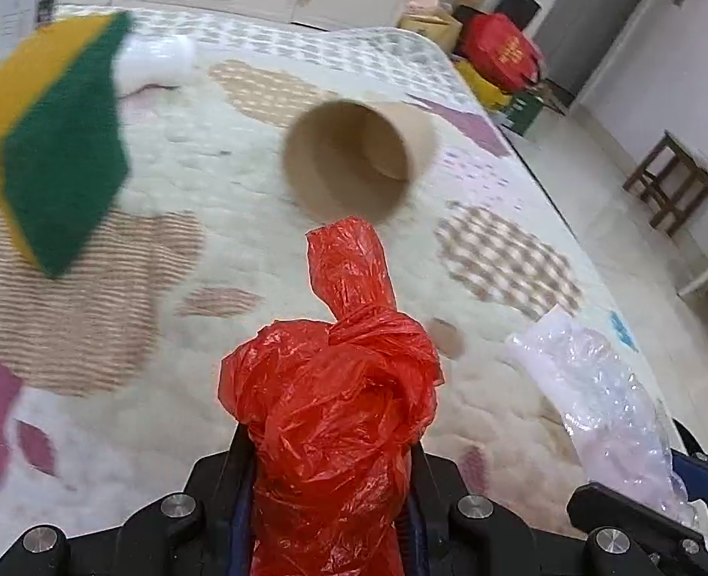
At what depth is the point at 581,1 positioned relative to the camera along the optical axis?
3061 millimetres

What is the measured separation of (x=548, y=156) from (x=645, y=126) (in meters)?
1.207

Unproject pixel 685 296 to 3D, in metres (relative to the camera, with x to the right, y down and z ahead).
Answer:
(1.624, 0.018, 1.844)

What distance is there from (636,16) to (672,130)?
99.1cm

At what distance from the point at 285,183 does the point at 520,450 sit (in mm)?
197

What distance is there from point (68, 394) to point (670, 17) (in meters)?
3.737

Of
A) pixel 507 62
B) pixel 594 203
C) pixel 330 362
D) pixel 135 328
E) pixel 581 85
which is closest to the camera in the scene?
pixel 330 362

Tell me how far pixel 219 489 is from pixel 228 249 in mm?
152

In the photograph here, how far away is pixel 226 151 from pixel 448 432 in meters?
0.203

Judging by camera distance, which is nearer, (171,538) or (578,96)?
(171,538)

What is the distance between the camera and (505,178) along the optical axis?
0.413 m

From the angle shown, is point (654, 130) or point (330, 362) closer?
point (330, 362)

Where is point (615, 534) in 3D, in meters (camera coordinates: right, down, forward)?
(0.048, 0.044, 0.066)

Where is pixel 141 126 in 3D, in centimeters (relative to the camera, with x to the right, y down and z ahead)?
(-13.2, -10.3, 25.8)

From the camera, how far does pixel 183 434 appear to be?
0.155m

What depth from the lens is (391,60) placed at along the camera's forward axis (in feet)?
1.709

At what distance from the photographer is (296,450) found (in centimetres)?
8.5

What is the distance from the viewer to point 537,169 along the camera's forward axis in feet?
6.356

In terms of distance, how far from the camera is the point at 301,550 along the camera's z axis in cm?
8.5

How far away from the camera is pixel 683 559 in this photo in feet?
0.331

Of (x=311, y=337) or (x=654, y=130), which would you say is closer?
(x=311, y=337)

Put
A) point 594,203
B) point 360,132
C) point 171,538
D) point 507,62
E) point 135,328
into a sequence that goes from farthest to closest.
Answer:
point 594,203, point 507,62, point 360,132, point 135,328, point 171,538

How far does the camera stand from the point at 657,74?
2.456 m
